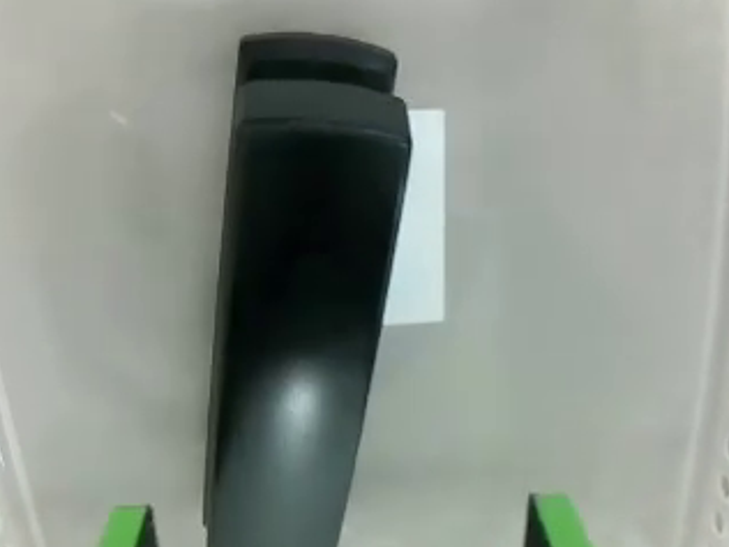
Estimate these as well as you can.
In the real scene, the spot at column 402, row 421 and the spot at column 418, row 201 are separated by 0.06 meters, point to point.
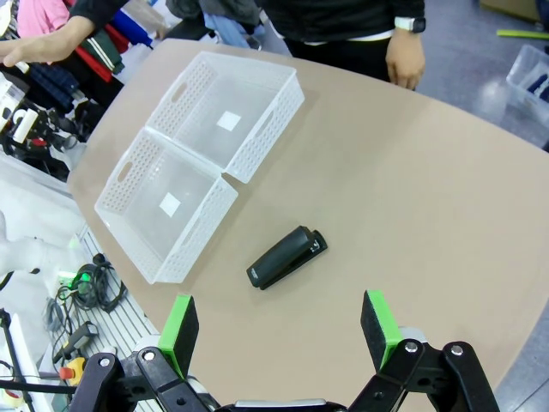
In the real scene, the spot at column 371, row 176 and the spot at column 500, row 180 are separated by 0.20 meters, point to point.
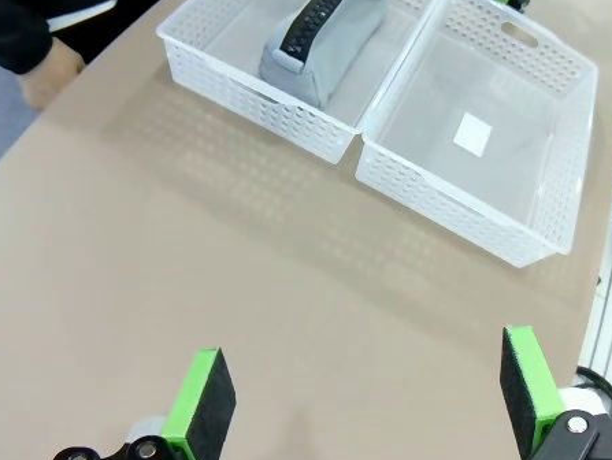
In the real scene, the spot at column 537, row 201 and the spot at column 297, row 407 are separated by 0.34 meters, point to point.
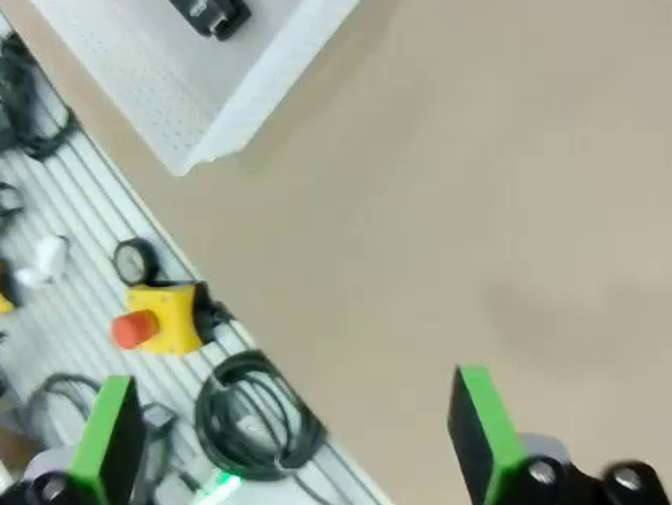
In the real scene, the spot at column 218, row 249 and the spot at column 404, row 8 are separated by 0.23 meters, point to point.
